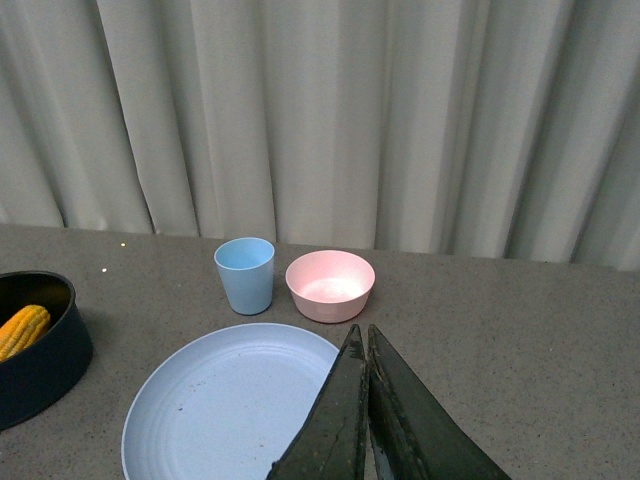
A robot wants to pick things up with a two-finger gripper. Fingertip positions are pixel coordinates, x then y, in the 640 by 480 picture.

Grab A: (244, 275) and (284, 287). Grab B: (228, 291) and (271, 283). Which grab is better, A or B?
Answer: A

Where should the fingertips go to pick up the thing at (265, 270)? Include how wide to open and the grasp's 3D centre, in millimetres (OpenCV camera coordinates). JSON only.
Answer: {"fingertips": [[222, 294], [277, 270]], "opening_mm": 81, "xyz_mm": [-88, 48, 509]}

